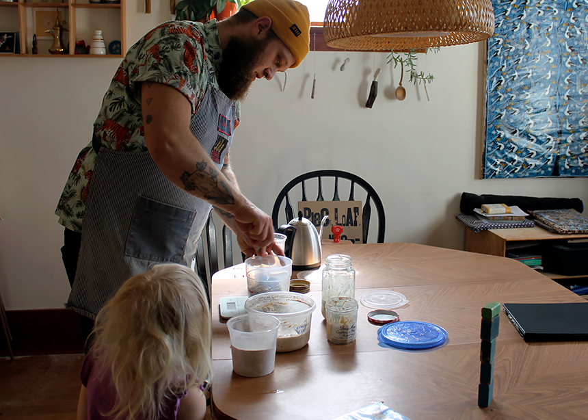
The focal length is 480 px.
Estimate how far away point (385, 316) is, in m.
1.255
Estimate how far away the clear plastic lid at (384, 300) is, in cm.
139.2
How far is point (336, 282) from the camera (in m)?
1.293
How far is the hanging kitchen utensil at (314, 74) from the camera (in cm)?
282.2
